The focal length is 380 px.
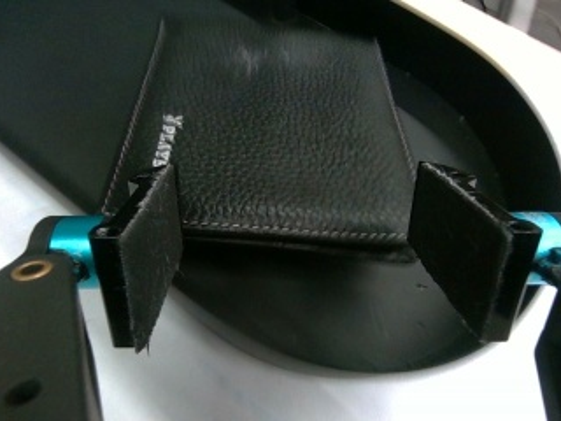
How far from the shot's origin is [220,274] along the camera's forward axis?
0.405 feet

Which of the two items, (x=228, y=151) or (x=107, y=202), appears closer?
(x=107, y=202)

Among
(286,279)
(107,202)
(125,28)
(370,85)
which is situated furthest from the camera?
(125,28)

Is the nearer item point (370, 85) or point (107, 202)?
point (107, 202)

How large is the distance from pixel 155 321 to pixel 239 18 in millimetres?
142

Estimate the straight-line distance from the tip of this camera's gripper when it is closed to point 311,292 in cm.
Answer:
2.9

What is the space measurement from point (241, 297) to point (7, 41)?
0.157 metres

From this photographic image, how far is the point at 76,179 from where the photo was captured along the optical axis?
0.458ft

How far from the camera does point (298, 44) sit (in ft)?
0.542

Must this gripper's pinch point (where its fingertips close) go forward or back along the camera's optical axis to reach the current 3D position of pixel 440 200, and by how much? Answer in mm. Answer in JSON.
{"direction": "back", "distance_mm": 18}

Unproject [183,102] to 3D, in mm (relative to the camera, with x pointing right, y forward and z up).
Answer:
(-36, 140, 40)

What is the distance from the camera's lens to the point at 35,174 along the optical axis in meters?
0.138

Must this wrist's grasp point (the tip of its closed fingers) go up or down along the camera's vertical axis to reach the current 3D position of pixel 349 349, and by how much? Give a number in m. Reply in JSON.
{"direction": "down", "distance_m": 0.038}

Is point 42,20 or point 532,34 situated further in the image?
point 532,34

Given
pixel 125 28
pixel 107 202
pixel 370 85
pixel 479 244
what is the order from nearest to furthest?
pixel 479 244 < pixel 107 202 < pixel 370 85 < pixel 125 28

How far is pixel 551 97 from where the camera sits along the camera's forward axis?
0.198m

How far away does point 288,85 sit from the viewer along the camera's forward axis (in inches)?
6.02

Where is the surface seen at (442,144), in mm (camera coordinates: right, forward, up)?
(71, 169, 29)

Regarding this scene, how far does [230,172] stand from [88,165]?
0.058 meters

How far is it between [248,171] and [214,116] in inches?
1.09

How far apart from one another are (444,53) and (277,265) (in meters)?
0.118

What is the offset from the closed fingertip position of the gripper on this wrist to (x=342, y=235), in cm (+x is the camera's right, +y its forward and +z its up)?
(1.6, 1.2, -0.2)

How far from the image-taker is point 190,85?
146mm

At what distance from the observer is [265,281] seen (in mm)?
130

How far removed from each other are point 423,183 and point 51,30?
17.8 cm

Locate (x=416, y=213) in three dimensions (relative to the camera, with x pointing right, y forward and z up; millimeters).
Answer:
(37, 105, -1)

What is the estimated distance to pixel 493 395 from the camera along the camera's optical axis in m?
0.125
